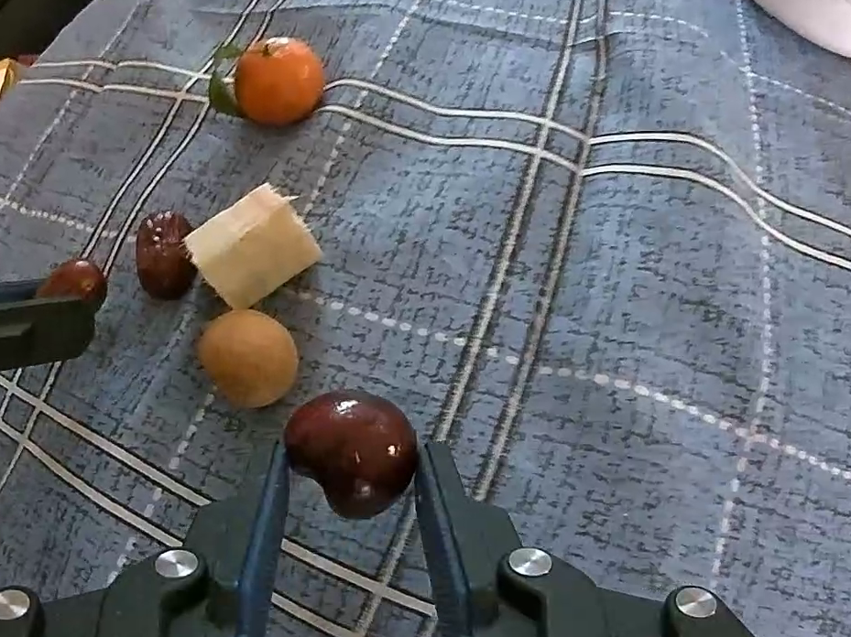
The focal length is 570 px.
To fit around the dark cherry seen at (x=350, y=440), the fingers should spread 1.1 inches.
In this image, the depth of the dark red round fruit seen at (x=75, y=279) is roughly 6.4 inches.
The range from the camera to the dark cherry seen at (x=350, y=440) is 4.6 inches.
